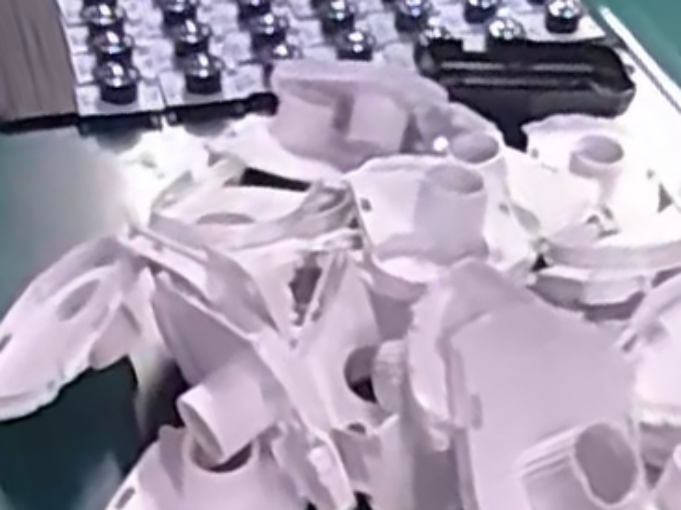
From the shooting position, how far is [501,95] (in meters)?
0.66

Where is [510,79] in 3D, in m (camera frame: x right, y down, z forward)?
(0.090, -0.094, 0.674)

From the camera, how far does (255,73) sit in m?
0.67

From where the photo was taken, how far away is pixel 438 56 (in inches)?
26.52

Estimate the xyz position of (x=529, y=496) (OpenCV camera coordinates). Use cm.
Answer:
(5.7, 7.2, 39.6)

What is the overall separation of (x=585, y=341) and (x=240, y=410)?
0.12 m

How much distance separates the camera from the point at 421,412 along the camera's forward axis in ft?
1.35

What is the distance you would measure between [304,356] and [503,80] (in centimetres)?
25.7

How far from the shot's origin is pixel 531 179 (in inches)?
23.70

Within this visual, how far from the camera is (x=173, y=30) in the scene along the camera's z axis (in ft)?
2.27

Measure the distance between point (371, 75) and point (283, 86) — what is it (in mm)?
45

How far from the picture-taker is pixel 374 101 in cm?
59.8

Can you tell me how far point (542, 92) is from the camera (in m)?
0.67

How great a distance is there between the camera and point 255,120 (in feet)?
2.07

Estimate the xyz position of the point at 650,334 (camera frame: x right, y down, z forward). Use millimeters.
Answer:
(121, 30, 508)
